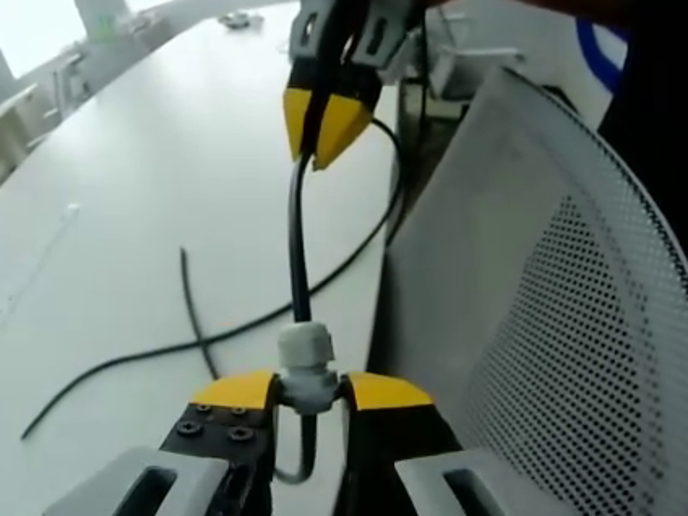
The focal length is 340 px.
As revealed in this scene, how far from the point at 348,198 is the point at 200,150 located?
0.321m

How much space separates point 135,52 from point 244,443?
184.7cm

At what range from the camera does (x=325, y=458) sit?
258 mm

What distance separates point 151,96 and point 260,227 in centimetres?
74.0

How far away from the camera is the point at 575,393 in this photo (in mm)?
126

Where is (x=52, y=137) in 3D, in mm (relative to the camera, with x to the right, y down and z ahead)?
(-1001, -392, 814)

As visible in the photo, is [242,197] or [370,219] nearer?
[370,219]

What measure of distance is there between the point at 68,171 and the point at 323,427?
0.814 metres

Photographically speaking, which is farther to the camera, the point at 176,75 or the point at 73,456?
the point at 176,75

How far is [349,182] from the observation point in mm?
466

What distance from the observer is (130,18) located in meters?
1.806

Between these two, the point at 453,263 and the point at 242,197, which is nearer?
the point at 453,263

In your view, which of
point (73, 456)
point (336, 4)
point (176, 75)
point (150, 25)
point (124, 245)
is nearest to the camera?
point (336, 4)

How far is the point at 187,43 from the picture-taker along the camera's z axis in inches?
47.91

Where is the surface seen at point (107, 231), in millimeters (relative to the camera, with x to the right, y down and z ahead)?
(-381, -34, 463)

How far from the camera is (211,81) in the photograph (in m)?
0.800

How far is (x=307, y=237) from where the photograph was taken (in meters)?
0.413

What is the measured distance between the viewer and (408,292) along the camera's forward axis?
12.77 inches

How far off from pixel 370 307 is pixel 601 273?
0.239 meters

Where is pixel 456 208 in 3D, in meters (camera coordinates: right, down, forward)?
(0.090, -0.037, 0.261)

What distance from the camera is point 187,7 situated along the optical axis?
1.845m

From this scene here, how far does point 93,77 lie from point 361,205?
1.409 m

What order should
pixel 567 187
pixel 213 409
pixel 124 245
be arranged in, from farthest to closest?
pixel 124 245
pixel 567 187
pixel 213 409
